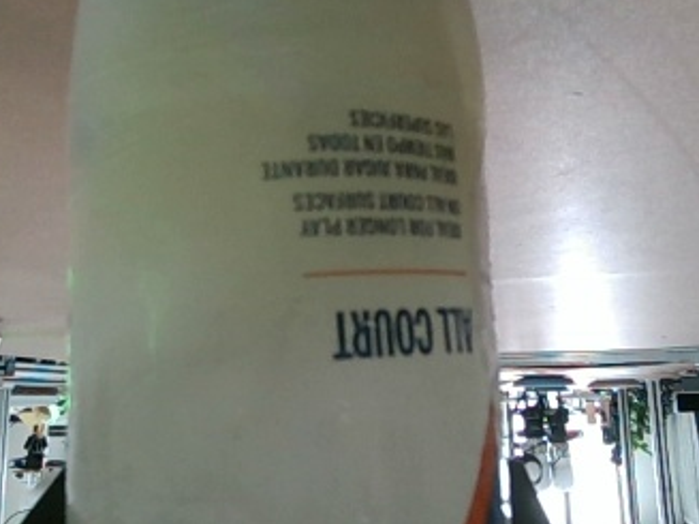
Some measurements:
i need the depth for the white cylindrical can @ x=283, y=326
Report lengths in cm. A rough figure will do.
The white cylindrical can @ x=283, y=326 sits about 11 centimetres away.

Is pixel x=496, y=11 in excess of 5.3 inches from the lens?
yes

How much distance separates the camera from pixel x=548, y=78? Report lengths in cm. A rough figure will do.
It's roughly 22 centimetres from the lens.

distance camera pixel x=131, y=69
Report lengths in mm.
It's 122 millimetres away.

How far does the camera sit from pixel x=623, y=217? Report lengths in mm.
Maybe 389 millimetres.

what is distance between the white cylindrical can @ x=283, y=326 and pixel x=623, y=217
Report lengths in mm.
~311 millimetres

